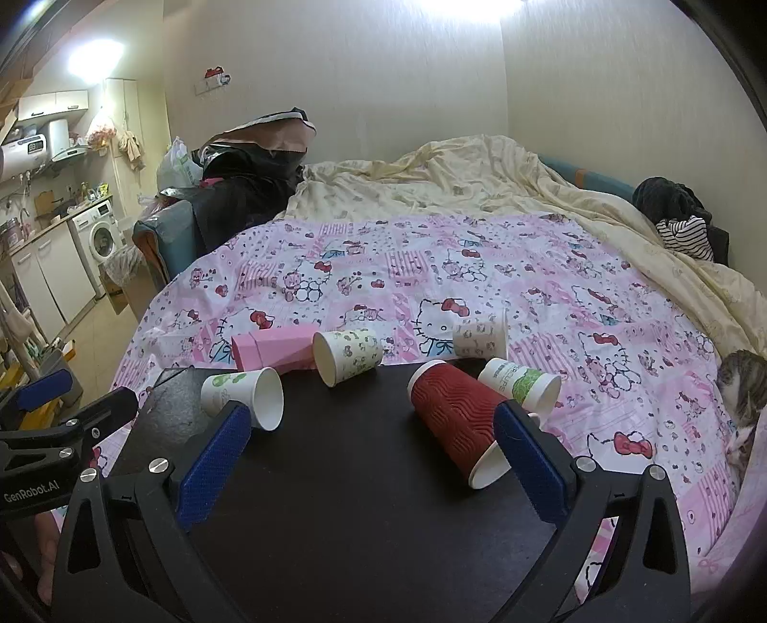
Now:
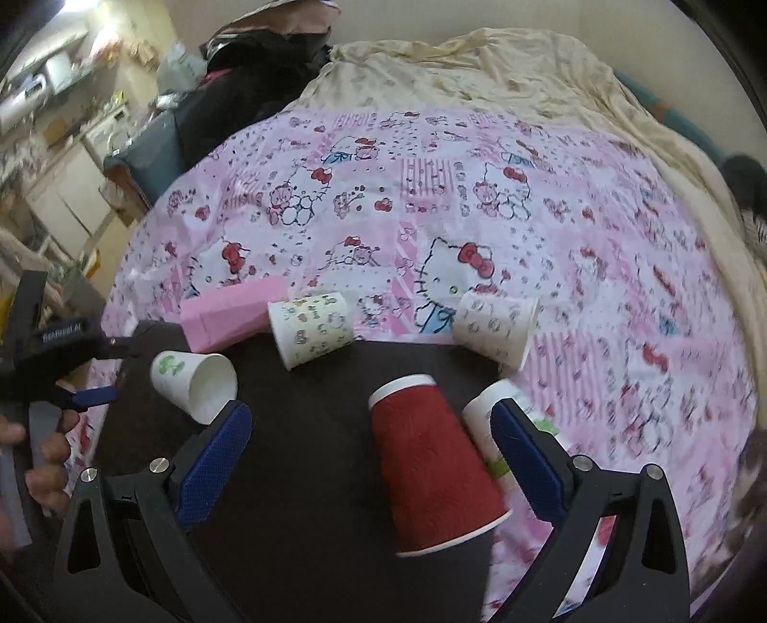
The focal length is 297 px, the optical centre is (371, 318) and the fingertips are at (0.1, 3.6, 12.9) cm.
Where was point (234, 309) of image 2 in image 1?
[282, 341]
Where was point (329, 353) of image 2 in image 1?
[364, 371]
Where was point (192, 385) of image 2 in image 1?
[257, 389]
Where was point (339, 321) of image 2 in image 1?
[372, 341]
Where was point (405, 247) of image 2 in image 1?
[401, 308]
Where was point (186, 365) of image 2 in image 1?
[247, 375]
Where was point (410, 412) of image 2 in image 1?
[444, 376]
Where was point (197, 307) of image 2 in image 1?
[249, 338]
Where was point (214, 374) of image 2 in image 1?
[272, 383]
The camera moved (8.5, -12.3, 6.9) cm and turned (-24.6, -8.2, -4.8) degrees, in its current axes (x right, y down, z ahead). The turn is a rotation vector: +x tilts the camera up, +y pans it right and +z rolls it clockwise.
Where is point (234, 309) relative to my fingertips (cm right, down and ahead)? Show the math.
Match in image 1: (282, 341)
Lens distortion: small
With the camera's turn undone = (282, 341) rotated by (24.6, 8.2, 4.8) degrees = (327, 204)
Parallax in y = 204 - 309 = -105 px
Pixels from centre = 204 - 318 = -114 px
Depth = (focal length * move down - pixels from centre * move ahead) / parallax = (297 * (-12.3) - (-114) * 6.9) / (-105) = (-3653.1 - (-786.6)) / (-105) = -2866.5 / (-105) = 27.3 cm
Right of the camera ≈ -13.6 cm
Down from the camera ≈ -0.9 cm
From the fingertips = (right, down, depth) - fingertips = (-13.6, -0.9, 27.3) - (0.1, 3.6, 12.9) = (-13.7, -4.5, 14.4) cm
Between the fingers? no
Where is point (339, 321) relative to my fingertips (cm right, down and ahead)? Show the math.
Match in image 1: (372, 341)
Lens distortion: small
With the camera's turn undone = (372, 341) rotated by (24.6, 8.2, 4.8) degrees = (420, 210)
Parallax in y = 210 - 321 = -111 px
Pixels from centre = 210 - 318 = -108 px
Depth = (focal length * move down - pixels from centre * move ahead) / parallax = (297 * (-12.3) - (-108) * 6.9) / (-111) = (-3653.1 - (-745.2)) / (-111) = -2907.9 / (-111) = 26.2 cm
Right of the camera = (x - centre x) * depth / focal length = (339 - 371) * 26.2 / 297 = -2.8 cm
Down from the camera = (y - centre y) * depth / focal length = (321 - 318) * 26.2 / 297 = 0.3 cm
From the fingertips = (right, down, depth) - fingertips = (-2.8, 0.3, 26.2) - (0.1, 3.6, 12.9) = (-2.9, -3.3, 13.3) cm
Between the fingers? no
